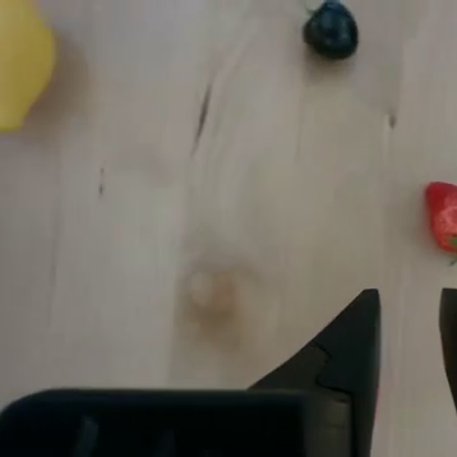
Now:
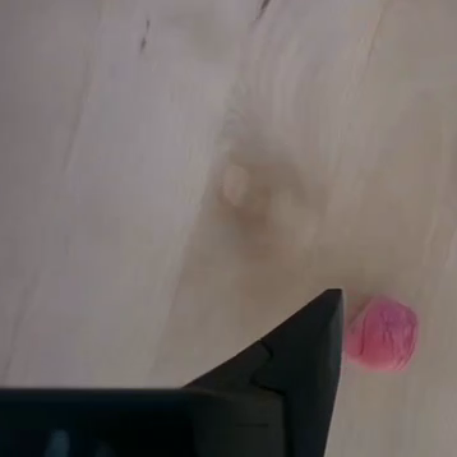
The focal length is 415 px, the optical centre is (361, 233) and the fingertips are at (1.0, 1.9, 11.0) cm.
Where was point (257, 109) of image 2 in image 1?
[208, 219]
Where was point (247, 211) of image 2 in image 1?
[214, 309]
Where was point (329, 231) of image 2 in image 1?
[289, 311]
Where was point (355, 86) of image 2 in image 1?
[288, 180]
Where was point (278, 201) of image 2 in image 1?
[241, 295]
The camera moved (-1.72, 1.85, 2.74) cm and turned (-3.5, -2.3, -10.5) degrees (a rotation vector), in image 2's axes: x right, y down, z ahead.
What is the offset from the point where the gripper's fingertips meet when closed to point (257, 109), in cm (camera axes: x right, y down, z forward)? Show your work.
Same point in image 1: (208, 219)
Lens distortion: small
Without the rotation = (208, 219) rotated by (3.5, 2.3, 10.5) degrees = (233, 168)
Disparity in y = 168 - 109 = 59 px
Pixels from centre = 168 - 233 = -65 px
Depth = (focal length × move down - pixels from centre × move ahead) / disparity = (415 × 1.85 - (-65) × 2.74) / 59 = (767.75 - (-178.1)) / 59 = 945.85 / 59 = 16.0 cm
Right of the camera = (x - centre x) × depth / focal length = (257 - 361) × 16.0 / 415 = -4.0 cm
Down from the camera = (y - centre y) × depth / focal length = (109 - 233) × 16.0 / 415 = -4.8 cm
From the fingertips = (right, down, depth) - fingertips = (-4.0, -4.8, 16.0) - (1.0, 1.9, 11.0) = (-5.0, -6.7, 5.0) cm
Would the fingertips close on that exact spot? no
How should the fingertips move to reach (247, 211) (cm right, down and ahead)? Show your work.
Same point in image 1: (214, 309)
Lens distortion: small
Without the rotation = (214, 309) rotated by (3.5, 2.3, 10.5) degrees = (225, 256)
Disparity in y = 256 - 211 = 45 px
Pixels from centre = 256 - 233 = 23 px
Depth = (focal length × move down - pixels from centre × move ahead) / disparity = (415 × 1.85 - 23 × 2.74) / 45 = (767.75 - 63.02) / 45 = 704.73 / 45 = 15.7 cm
Right of the camera = (x - centre x) × depth / focal length = (247 - 361) × 15.7 / 415 = -4.3 cm
Down from the camera = (y - centre y) × depth / focal length = (211 - 233) × 15.7 / 415 = -0.8 cm
From the fingertips = (right, down, depth) - fingertips = (-4.3, -0.8, 15.7) - (1.0, 1.9, 11.0) = (-5.3, -2.7, 4.7) cm
Would the fingertips close on that exact spot? no
